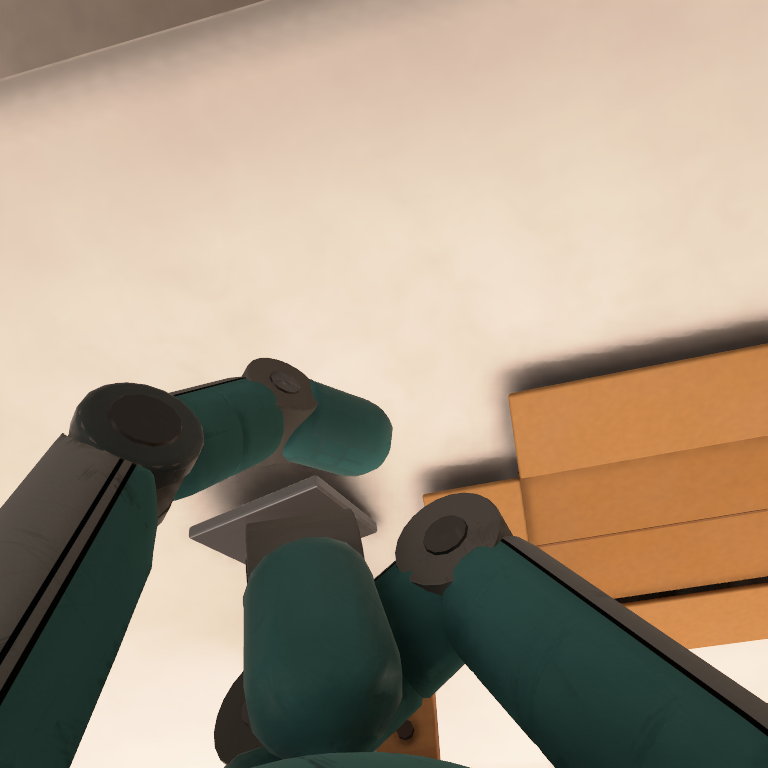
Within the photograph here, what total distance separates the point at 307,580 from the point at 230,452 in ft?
0.134

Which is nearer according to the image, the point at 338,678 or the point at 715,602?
the point at 338,678

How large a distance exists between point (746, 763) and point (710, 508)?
0.338 meters

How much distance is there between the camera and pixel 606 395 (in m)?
0.293

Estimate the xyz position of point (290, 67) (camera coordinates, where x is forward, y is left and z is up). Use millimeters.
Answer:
(234, 41, 137)

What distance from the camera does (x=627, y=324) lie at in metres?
0.292

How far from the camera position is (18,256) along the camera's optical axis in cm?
27.6

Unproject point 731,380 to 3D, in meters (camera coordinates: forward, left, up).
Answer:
(0.288, -0.186, 0.002)

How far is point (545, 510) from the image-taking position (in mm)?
344

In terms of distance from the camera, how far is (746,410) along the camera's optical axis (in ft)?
0.976

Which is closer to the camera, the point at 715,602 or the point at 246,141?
the point at 246,141

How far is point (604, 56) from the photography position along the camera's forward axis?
0.231 m

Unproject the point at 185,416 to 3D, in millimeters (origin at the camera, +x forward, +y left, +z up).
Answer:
(103, 38, -6)

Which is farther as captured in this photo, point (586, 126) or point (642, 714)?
point (586, 126)

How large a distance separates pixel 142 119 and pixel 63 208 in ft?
0.202

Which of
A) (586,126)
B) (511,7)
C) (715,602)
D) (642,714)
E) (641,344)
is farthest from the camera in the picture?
(715,602)

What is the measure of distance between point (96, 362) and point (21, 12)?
908 millimetres

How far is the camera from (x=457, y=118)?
0.798ft

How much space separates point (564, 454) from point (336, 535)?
0.808ft

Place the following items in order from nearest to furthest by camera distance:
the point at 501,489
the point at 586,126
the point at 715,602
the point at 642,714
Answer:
1. the point at 642,714
2. the point at 586,126
3. the point at 501,489
4. the point at 715,602

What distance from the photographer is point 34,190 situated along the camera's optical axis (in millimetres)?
260

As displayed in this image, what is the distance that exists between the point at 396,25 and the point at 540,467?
9.30 inches

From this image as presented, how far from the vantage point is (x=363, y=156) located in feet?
0.825
